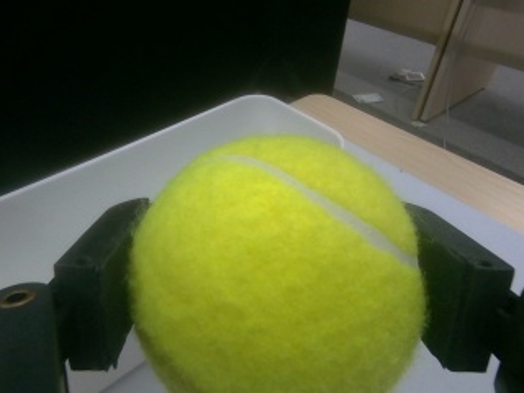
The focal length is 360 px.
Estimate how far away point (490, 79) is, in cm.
181.8
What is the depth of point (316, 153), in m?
0.075
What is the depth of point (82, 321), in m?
0.068
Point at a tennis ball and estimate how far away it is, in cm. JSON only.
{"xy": [279, 295], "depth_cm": 6.3}
